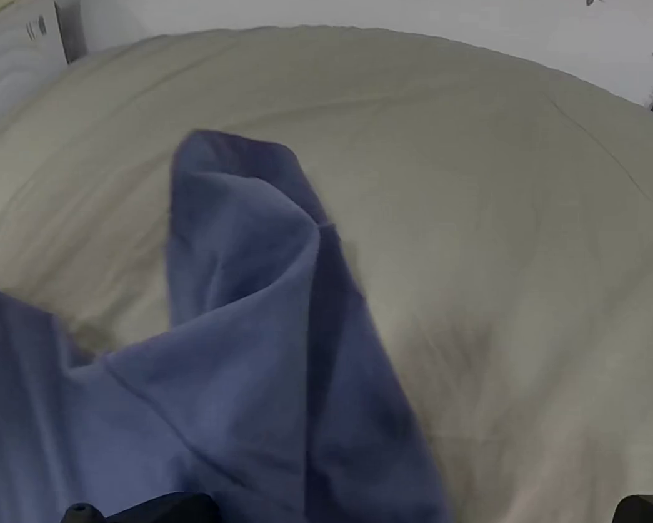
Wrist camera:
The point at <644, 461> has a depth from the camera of 9cm.
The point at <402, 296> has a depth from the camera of 16cm.
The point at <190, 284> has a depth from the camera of 16cm.
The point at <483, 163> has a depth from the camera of 23cm.
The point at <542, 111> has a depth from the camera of 33cm.
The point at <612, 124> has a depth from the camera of 33cm.
